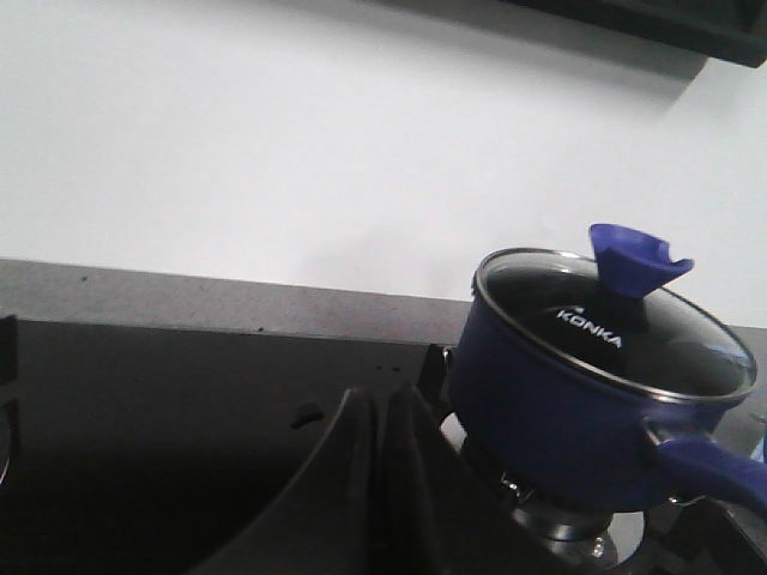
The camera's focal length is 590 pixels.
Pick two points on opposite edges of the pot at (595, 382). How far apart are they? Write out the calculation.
True size ≈ 16.2 cm
Opposite edges: (605, 510), (616, 225)
Size in the image = √((616 − 605)² + (510 − 225)²) = 285 px
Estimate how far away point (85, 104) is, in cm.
48.4
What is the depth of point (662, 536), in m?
0.396
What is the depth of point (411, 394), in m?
0.107
